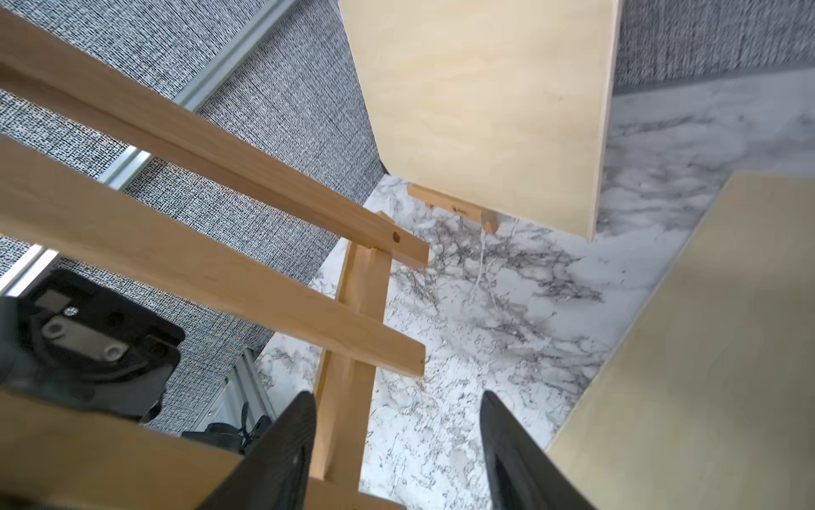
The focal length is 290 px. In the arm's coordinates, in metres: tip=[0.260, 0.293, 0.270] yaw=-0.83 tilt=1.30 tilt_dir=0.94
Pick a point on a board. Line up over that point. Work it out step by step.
Board: pixel (485, 80)
Where the gripper would land: (572, 497)
Offset right in the image ≈ 0.075 m, ignoring height (the point only appears left of the landing spot because of the viewpoint)
Offset up in the image ≈ 0.324 m
Image right, in the arm's axes = (cos(yaw), sin(yaw)) = (cos(-0.83), sin(-0.83)) = (0.675, -0.738)
Image up, in the arm's axes = (-sin(yaw), cos(yaw)) = (0.738, 0.675)
Move = offset right · image right + offset up · image up = 0.075 · (0.675, -0.738) + 0.324 · (0.738, 0.675) = (0.290, 0.163) m
New position = tip + move = (0.260, 0.293) + (0.290, 0.163) = (0.550, 0.456) m
Distance to move = √(0.290² + 0.163²) = 0.333 m
Lined up already (within 0.02 m)? 0.333 ≥ 0.02, so no
